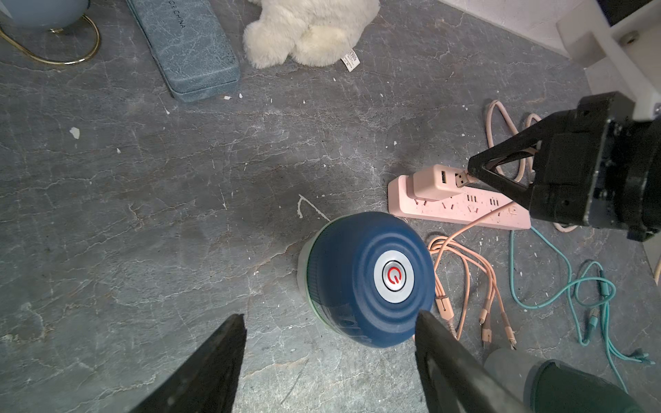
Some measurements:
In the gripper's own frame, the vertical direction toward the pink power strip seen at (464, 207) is down.
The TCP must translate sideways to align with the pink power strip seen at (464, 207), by 17.4 centimetres right.
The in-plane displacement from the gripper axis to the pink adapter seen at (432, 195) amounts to 11.2 centimetres right and 2.3 centimetres down.
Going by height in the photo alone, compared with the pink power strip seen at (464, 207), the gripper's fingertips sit lower.
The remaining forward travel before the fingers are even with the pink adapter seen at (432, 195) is 16.2 centimetres.
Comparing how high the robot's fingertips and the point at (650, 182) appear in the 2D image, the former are lower.
